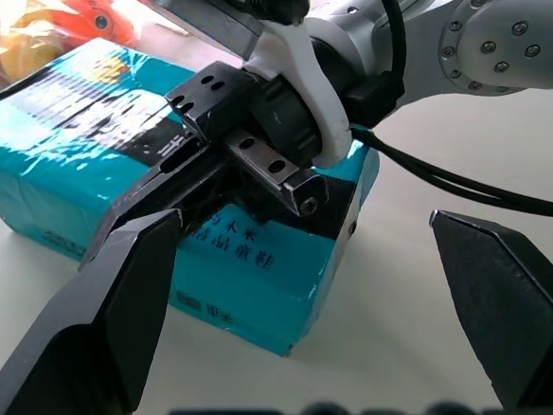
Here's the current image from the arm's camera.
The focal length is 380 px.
depth of the box near 67,138
about 20.9 centimeters
Need the farther of point 23,170 and point 125,117 from the camera.
point 125,117
what is distance of point 146,163 to the camera
about 20.2 centimeters
what depth is point 224,315 at
about 20.7 centimeters
